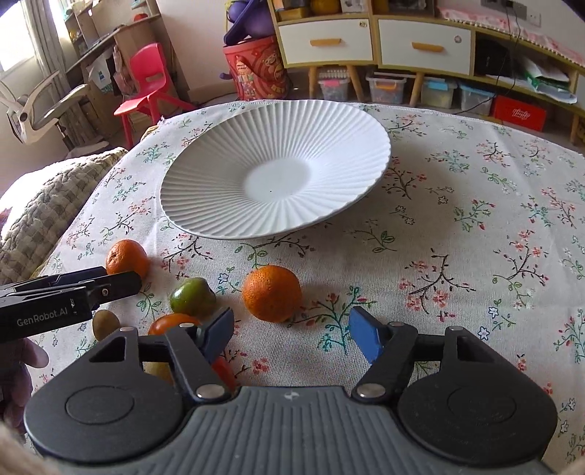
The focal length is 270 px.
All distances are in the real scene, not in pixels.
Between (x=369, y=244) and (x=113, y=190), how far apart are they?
34.3cm

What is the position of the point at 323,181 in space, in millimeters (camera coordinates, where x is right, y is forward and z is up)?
(28, 224, 57)

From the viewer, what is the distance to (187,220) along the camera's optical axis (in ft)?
0.638

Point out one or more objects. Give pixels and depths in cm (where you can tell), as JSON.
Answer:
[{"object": "white ribbed plate", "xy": [204, 219], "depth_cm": 20.1}, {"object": "green fruit", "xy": [192, 297], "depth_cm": 17.0}, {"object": "brown fruit", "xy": [105, 323], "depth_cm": 17.1}, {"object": "red-orange tomato", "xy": [171, 323]}]

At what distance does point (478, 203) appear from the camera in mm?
199

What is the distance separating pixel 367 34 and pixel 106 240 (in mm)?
1040

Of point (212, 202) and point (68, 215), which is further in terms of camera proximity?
point (68, 215)

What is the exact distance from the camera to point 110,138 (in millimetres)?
1511

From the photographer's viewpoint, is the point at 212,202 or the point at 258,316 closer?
the point at 258,316

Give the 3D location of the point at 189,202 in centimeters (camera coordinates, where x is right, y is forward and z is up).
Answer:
(-8.6, 21.9, 3.9)

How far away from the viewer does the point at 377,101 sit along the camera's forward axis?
39.37 inches

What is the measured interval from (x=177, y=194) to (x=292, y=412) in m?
0.218

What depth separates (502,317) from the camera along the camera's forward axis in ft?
0.449

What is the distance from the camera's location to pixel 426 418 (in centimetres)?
4.3

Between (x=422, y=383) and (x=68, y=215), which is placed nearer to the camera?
(x=422, y=383)

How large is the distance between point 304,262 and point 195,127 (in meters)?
0.300

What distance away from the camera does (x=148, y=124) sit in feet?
4.382

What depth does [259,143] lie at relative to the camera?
0.280 m
